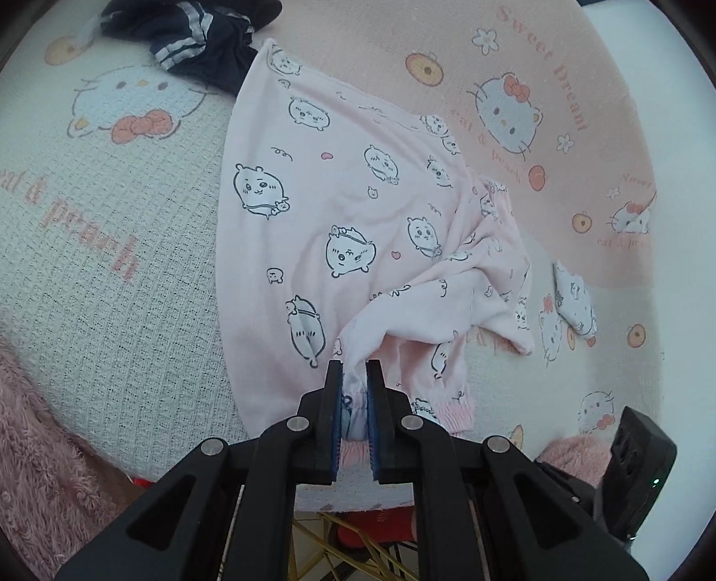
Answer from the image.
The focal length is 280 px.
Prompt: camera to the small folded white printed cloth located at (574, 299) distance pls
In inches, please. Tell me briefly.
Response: Depth: 17.7 inches.

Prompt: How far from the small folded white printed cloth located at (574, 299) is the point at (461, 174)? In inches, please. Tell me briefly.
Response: Estimated: 14.6 inches.

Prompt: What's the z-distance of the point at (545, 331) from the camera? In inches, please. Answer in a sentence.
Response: That's 14.5 inches.

